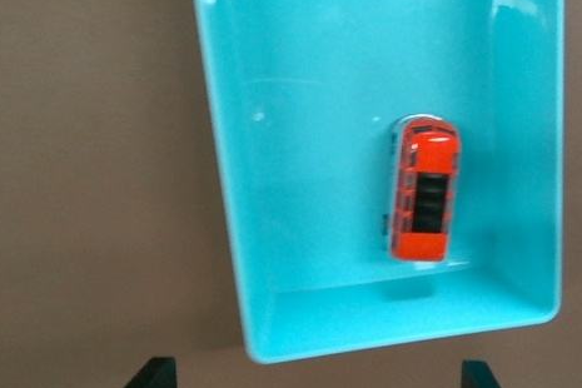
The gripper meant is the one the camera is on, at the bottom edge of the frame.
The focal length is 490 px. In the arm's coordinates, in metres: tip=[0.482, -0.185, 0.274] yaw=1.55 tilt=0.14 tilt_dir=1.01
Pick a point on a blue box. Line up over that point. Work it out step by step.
Blue box: pixel (356, 11)
Where the gripper would land: (302, 205)
Offset right in the image ≈ 0.050 m
Offset up in the image ≈ 0.164 m
Image right, in the arm's axes = (cos(yaw), sin(yaw)) = (cos(1.55), sin(1.55)) = (0.021, 1.000)
Image up, in the arm's axes = (-sin(yaw), cos(yaw)) = (-1.000, 0.021)
Move = offset right × image right + offset up × image up = 0.050 × (0.021, 1.000) + 0.164 × (-1.000, 0.021) = (-0.163, 0.053) m
New position = tip + move = (0.482, -0.185) + (-0.163, 0.053) = (0.319, -0.132) m
Length of the move = √((-0.163)² + 0.053²) = 0.171 m
Lined up to begin with (within 0.02 m)? 0.171 ≥ 0.02, so no
